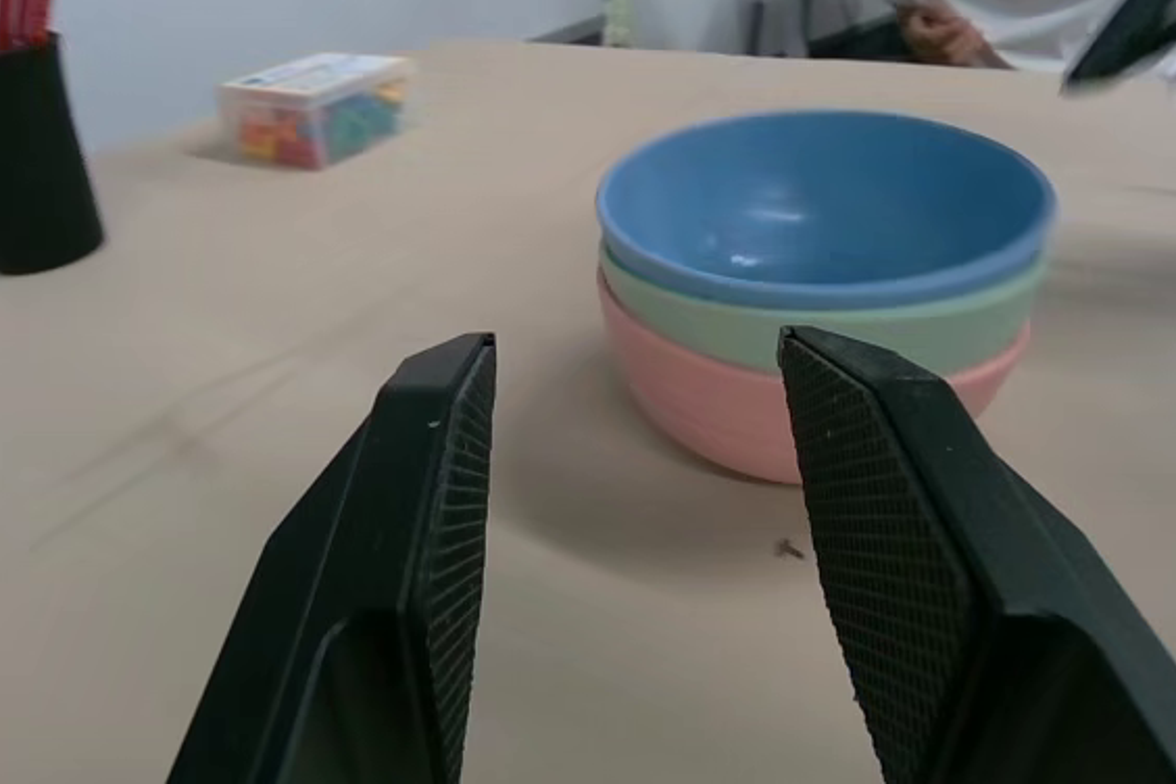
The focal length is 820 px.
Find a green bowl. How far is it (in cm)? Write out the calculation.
Location: (953, 334)
Edges: (627, 308), (1027, 317)
Span in pixels = sqrt((1027 - 627)^2 + (317 - 308)^2) = 400 px
True span ≈ 10.9 cm
Distance from the camera = focal length * true span / span in pixels = 820 * 10.9 / 400 = 22.3 cm
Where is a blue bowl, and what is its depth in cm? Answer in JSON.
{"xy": [805, 209], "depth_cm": 31.0}
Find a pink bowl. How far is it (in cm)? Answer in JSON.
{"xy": [726, 393], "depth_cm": 22.6}
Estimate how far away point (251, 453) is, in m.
0.30
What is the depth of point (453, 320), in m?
0.38
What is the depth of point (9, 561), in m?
0.26
